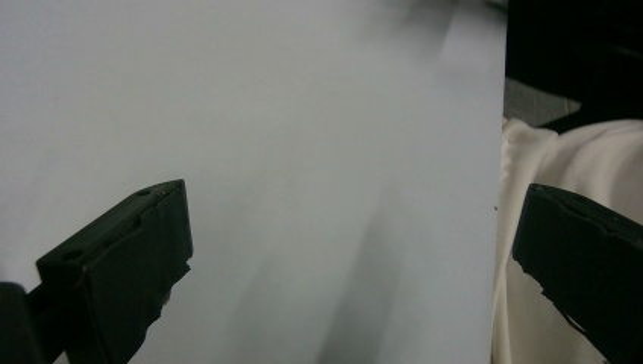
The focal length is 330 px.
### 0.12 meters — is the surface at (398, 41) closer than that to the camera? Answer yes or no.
No.

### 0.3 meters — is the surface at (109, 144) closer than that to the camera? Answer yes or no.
Yes.

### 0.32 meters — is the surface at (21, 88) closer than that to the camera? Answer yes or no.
Yes.

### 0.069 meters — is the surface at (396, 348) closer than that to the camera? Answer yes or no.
No.

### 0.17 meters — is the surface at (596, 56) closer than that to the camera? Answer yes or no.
No.

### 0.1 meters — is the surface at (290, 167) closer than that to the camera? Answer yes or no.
No.

